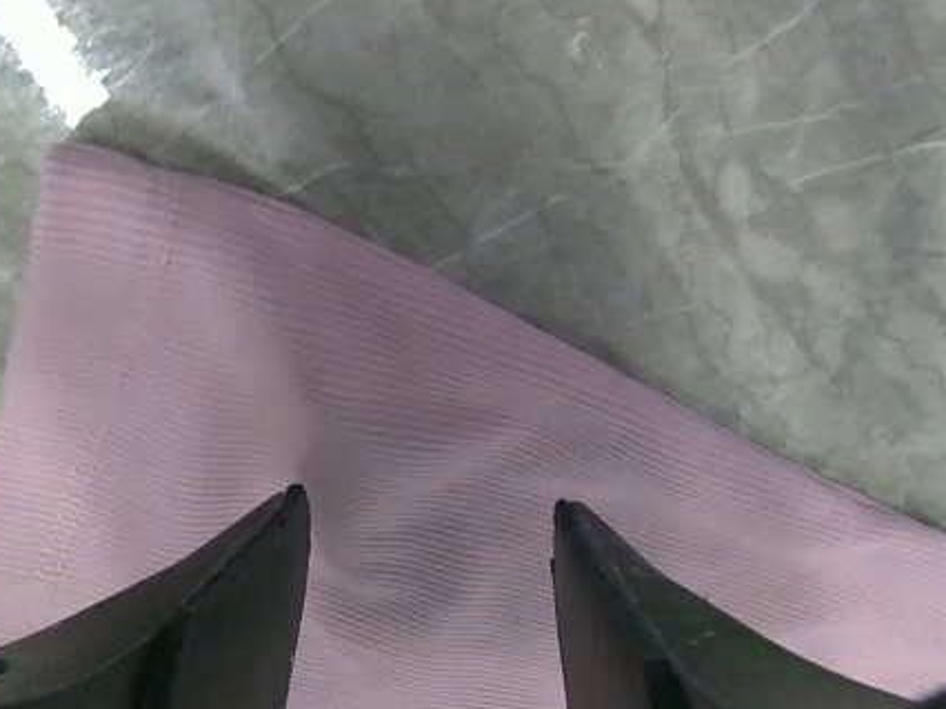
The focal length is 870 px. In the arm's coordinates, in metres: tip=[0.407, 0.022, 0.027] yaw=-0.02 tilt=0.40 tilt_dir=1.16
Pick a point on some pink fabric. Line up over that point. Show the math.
Pink fabric: pixel (216, 350)
Going straight down, the gripper lands at: (419, 466)
Gap right in the picture ≈ -0.034 m
Gap up in the picture ≈ 0.026 m
Picture right, in the arm's axes = (cos(yaw), sin(yaw)) = (cos(-0.02), sin(-0.02)) = (1.000, -0.020)
Picture up, in the arm's axes = (-sin(yaw), cos(yaw)) = (0.020, 1.000)
Move = gap right * picture right + gap up * picture up = -0.034 * (1.000, -0.020) + 0.026 * (0.020, 1.000) = (-0.033, 0.027) m
New position = tip + move = (0.407, 0.022) + (-0.033, 0.027) = (0.374, 0.049) m
Distance to move = sqrt((-0.033)^2 + 0.027^2) = 0.043 m
Lined up before the move (within 0.02 m)? 0.043 >= 0.02, so no
